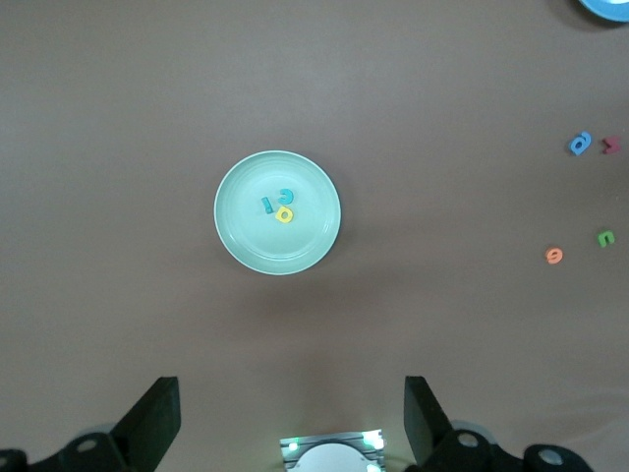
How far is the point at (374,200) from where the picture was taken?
roughly 0.616 metres
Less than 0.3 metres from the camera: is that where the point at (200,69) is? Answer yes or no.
no
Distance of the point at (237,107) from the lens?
roughly 0.581 metres
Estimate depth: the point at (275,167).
roughly 0.594 metres
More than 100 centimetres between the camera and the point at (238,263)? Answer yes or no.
no
